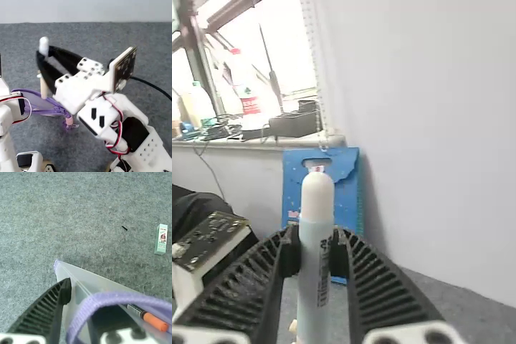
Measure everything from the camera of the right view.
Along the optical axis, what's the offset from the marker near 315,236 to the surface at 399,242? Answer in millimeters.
Roughly 518 mm.

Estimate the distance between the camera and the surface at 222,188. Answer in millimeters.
It's 1121 mm away.

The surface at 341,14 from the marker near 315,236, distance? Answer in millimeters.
approx 543 mm

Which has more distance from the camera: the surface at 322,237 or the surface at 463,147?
The surface at 463,147.

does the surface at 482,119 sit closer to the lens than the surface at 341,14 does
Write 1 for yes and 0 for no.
1

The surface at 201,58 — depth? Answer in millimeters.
Close to 1274 mm.

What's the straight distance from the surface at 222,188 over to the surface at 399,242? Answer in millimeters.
About 724 mm.

